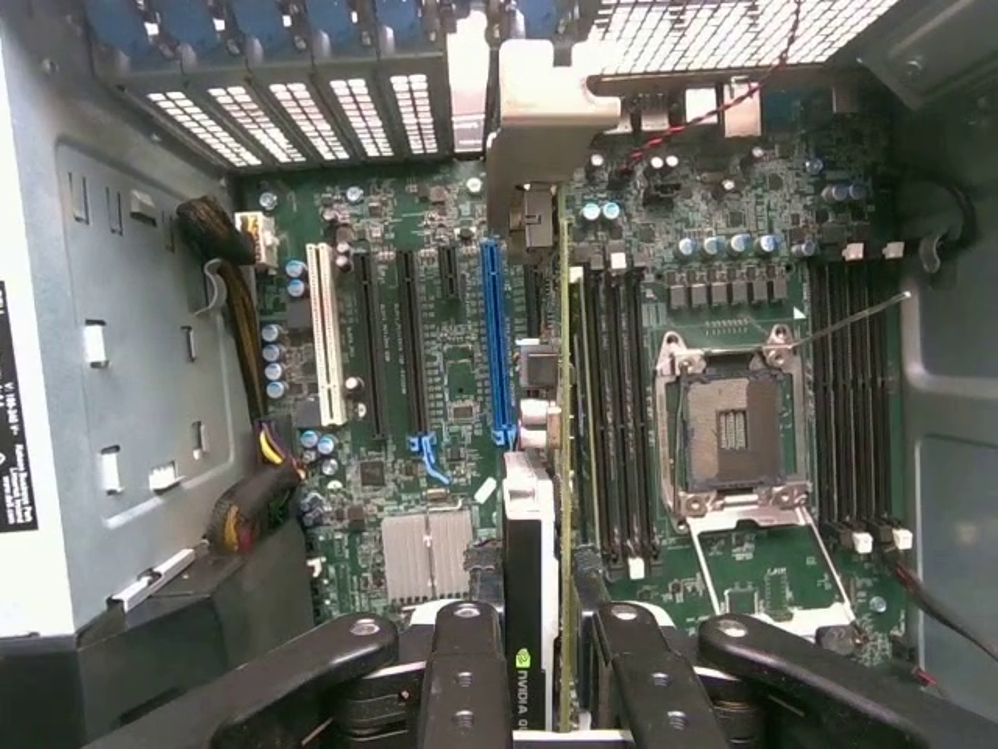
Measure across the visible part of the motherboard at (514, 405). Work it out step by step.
Actual size ~ 30.9 cm
Edges: (291, 425), (897, 371)
Size in pixels = sqrt((897 - 291)**2 + (425 - 371)**2) = 608 px
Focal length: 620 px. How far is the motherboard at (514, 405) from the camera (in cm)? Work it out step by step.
Depth = focal length * actual size / size in pixels = 620 * 30.9 / 608 = 31.5 cm
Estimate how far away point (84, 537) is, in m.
0.170
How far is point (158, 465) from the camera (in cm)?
21.2
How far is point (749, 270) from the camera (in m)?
0.308
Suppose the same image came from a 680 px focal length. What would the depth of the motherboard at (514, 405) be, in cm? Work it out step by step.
Depth = focal length * actual size / size in pixels = 680 * 30.9 / 608 = 34.6 cm
